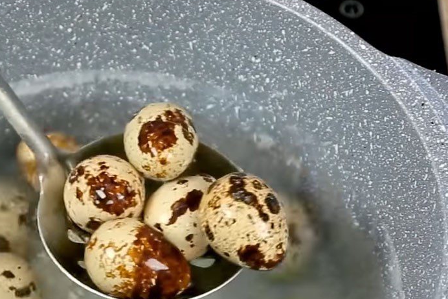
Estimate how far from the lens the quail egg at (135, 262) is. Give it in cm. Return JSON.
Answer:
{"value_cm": 37.3}
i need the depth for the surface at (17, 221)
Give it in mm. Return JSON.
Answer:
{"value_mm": 428}
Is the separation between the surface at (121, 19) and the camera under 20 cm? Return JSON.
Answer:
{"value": false}
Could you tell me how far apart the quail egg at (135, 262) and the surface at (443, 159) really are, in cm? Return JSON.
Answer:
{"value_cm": 9.9}
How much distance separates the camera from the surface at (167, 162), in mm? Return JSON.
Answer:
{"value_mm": 396}
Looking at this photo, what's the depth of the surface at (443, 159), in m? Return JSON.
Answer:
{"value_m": 0.379}
